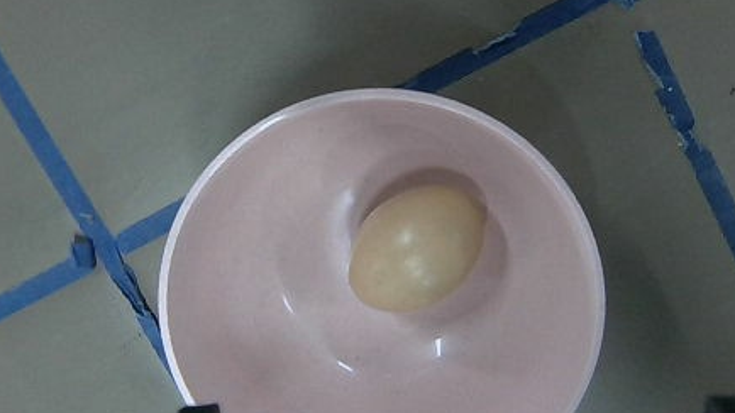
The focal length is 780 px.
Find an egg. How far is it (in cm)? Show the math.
Position in the image: (419, 241)
Edge pixels: (406, 310), (427, 187)
Span in pixels = sqrt((427 - 406)^2 + (310 - 187)^2) = 125 px
Physical span: about 4.8 cm
Depth = focal length * physical span / span in pixels = 780 * 4.8 / 125 = 30.0 cm
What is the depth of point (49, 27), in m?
0.309
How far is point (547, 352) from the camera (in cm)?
29.2
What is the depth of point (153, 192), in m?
0.319
